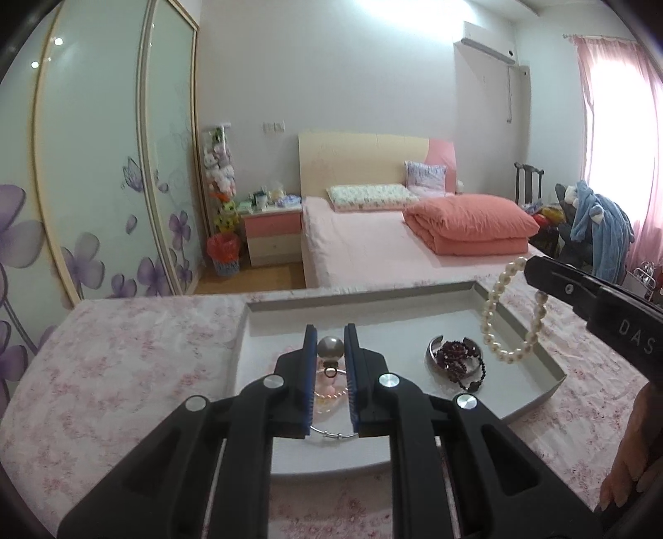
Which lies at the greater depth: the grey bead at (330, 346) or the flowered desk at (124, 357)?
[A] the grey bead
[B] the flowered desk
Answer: [B] the flowered desk
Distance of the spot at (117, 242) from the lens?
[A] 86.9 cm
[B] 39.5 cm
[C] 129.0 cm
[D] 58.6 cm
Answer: [A] 86.9 cm
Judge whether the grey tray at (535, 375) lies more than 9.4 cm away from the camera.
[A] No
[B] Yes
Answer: [B] Yes
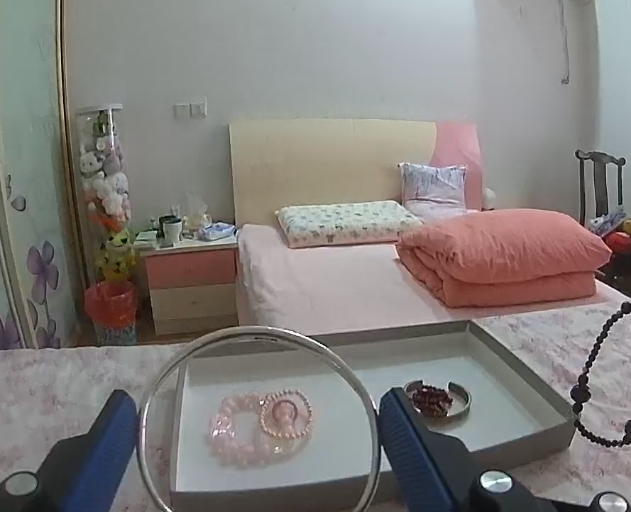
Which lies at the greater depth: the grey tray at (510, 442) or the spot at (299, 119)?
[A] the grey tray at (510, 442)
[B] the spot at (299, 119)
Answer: [B] the spot at (299, 119)
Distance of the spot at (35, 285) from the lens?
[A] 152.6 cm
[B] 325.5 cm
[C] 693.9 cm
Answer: [A] 152.6 cm
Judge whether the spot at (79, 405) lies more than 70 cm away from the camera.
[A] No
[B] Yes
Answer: [A] No
